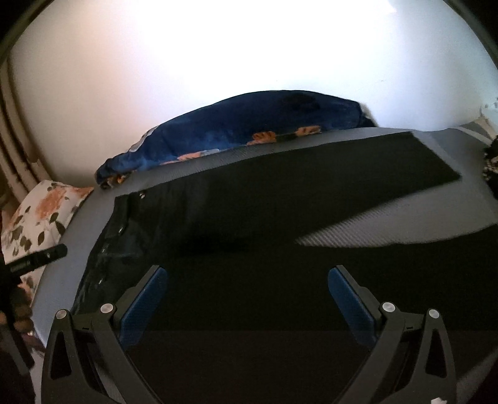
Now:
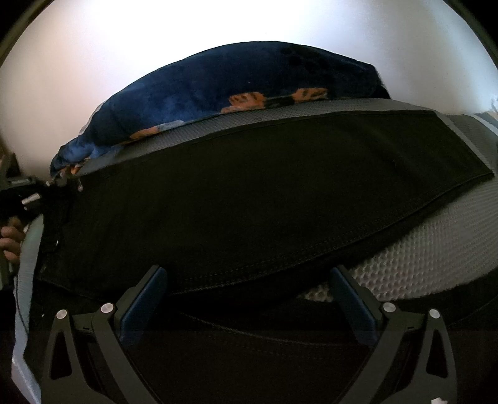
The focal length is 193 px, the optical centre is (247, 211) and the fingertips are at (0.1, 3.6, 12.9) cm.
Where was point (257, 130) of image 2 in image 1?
[271, 159]
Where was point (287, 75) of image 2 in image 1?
[291, 118]
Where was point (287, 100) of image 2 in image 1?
[291, 136]
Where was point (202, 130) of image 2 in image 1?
[233, 157]
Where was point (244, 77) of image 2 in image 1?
[262, 120]
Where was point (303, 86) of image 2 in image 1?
[302, 126]
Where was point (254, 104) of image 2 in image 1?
[269, 139]
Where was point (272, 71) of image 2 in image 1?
[280, 115]
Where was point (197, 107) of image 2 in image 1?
[230, 140]
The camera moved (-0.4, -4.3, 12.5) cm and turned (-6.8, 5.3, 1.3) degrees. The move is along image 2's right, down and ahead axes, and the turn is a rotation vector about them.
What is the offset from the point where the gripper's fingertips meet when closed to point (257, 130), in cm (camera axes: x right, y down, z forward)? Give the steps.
In image 1: (271, 159)
Lens distortion: small
Without the rotation = (271, 159) rotated by (6.8, -5.3, -1.3) degrees = (252, 134)
Parallax in x = 252 - 257 = -5 px, too small to triangulate
Depth: about 22.3 cm
Right of the camera: about 1.2 cm
Down from the camera: about -10.0 cm
Offset = (right, down, depth) - fingertips = (1.2, -10.0, 22.3) - (0.1, 3.6, 12.9) = (1.1, -13.6, 9.4) cm
Is that point where the fingertips would close? no
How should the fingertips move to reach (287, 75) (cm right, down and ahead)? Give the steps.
In image 1: (291, 118)
Lens distortion: too large to triangulate
Depth: about 22.9 cm
Right of the camera: about 6.0 cm
Down from the camera: about -20.2 cm
Offset = (right, down, depth) - fingertips = (6.0, -20.2, 22.9) - (0.1, 3.6, 12.9) = (5.9, -23.8, 10.0) cm
Is that point where the fingertips would close? no
